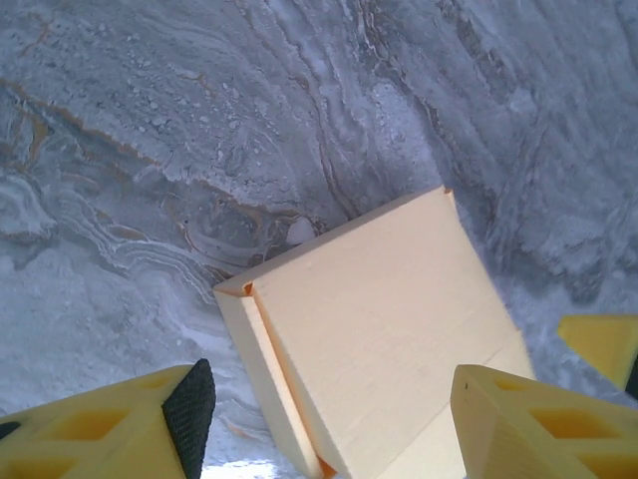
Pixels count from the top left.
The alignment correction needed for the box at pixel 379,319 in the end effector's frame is 2.5 cm to the right and 4.8 cm down.
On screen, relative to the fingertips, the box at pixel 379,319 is higher.
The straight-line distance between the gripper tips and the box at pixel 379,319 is 10.5 cm.
